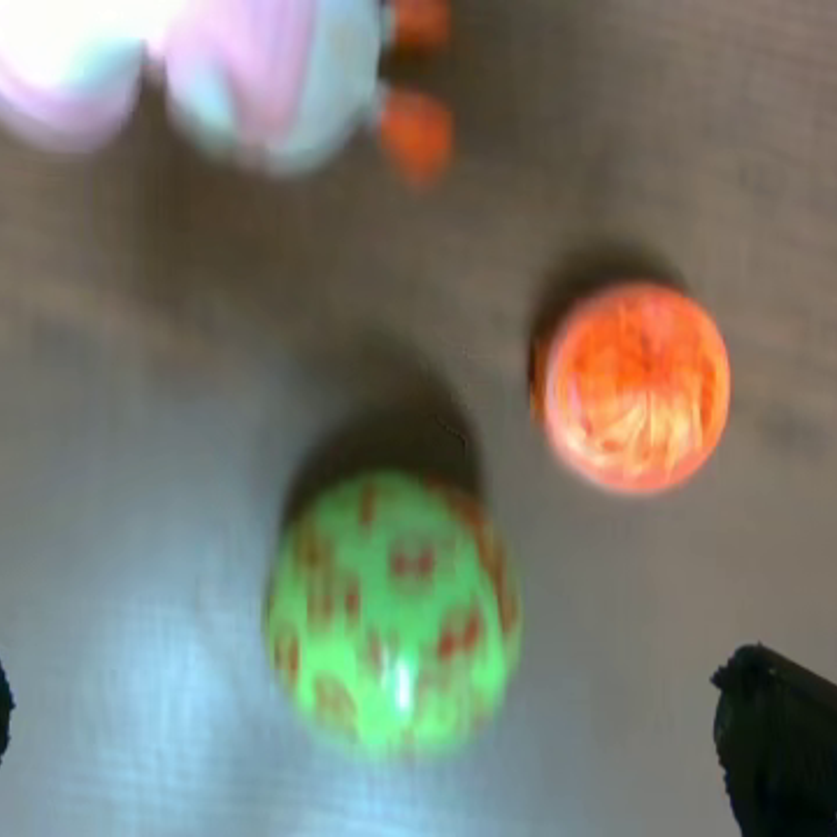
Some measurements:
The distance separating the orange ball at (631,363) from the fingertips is 140 mm.
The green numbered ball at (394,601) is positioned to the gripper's right.
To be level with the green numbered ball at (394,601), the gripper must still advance 59 mm.
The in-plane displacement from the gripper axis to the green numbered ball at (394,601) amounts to 10 mm to the right and 35 mm down.
